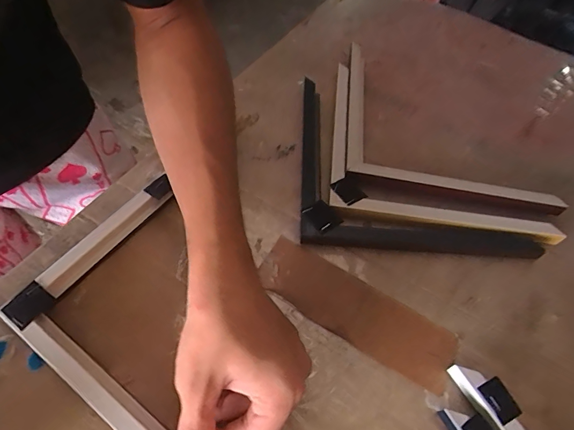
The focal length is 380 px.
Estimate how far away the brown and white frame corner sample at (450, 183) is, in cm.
39.5
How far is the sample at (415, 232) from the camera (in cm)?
37.2
